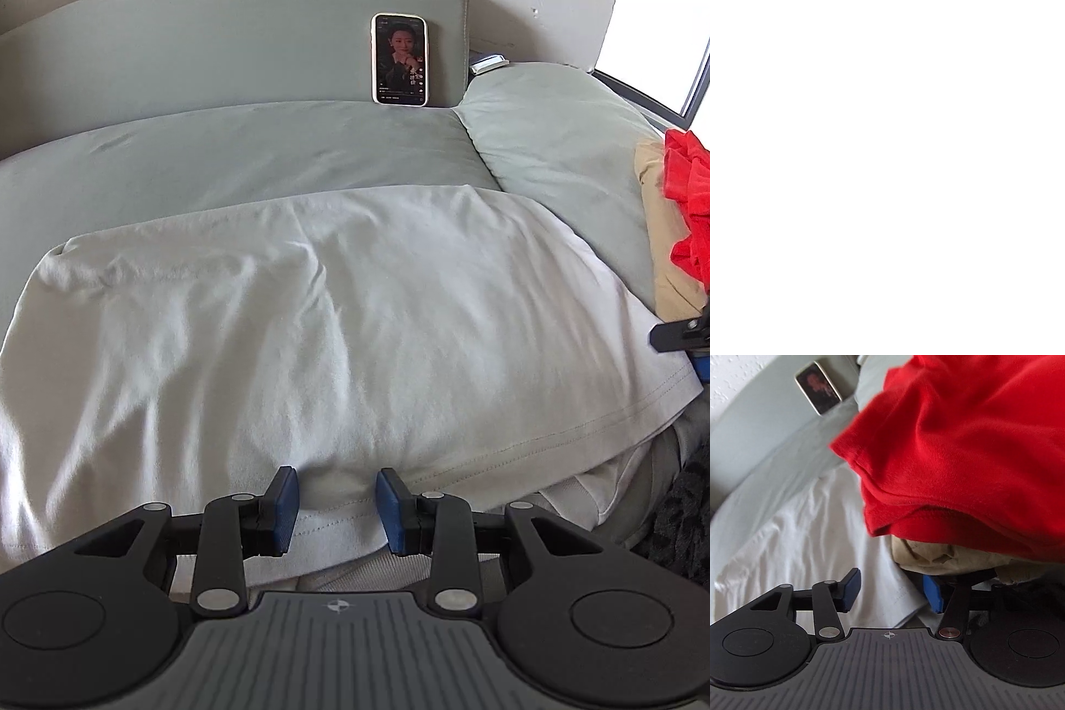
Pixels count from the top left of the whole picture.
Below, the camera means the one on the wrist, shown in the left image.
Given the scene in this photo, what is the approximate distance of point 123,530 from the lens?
74mm

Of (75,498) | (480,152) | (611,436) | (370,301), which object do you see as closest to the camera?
(75,498)

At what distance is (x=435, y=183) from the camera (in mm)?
326

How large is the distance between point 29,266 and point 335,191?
248 millimetres

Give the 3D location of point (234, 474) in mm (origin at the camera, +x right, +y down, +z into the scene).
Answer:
(-47, 46, 147)

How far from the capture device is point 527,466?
0.503ft

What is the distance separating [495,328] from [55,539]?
226 mm

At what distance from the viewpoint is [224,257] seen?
227mm

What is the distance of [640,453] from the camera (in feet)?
0.550

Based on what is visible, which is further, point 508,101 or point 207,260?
point 508,101

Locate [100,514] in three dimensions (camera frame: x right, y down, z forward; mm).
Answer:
(-102, 63, 129)

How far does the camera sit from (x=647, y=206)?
0.243 metres

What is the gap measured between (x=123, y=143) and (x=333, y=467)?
0.457 metres

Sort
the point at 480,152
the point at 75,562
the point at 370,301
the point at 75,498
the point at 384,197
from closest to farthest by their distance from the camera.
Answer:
1. the point at 75,562
2. the point at 75,498
3. the point at 370,301
4. the point at 384,197
5. the point at 480,152

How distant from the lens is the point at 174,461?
0.147 meters

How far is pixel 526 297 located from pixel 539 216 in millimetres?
115

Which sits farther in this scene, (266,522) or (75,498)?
(75,498)

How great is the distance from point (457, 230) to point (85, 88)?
0.626 meters

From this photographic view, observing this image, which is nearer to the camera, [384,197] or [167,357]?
[167,357]

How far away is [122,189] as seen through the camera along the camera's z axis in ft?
0.984

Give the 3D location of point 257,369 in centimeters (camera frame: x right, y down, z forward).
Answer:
(-4.4, 0.7, 17.9)

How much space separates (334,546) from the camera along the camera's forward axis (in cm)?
13.5

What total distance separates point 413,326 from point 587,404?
0.318 ft
